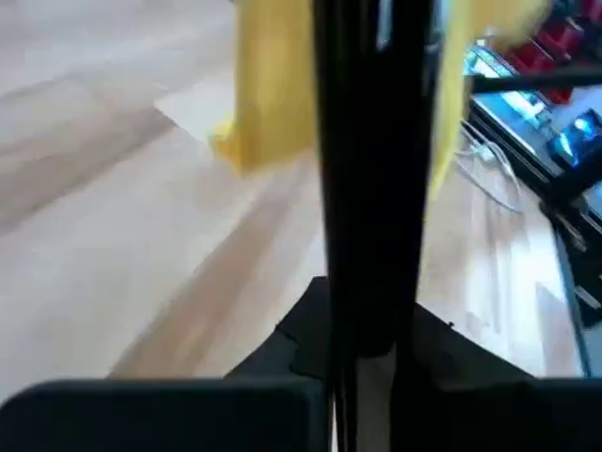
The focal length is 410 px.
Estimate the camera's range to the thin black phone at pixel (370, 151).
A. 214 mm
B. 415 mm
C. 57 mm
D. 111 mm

C

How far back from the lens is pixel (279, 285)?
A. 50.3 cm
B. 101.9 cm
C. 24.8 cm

C

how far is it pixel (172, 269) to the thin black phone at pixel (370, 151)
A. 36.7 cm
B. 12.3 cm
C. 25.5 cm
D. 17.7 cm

D

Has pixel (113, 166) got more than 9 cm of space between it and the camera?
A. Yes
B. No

A

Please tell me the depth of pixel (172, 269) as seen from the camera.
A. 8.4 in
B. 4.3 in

A

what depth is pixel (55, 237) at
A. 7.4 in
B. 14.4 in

A

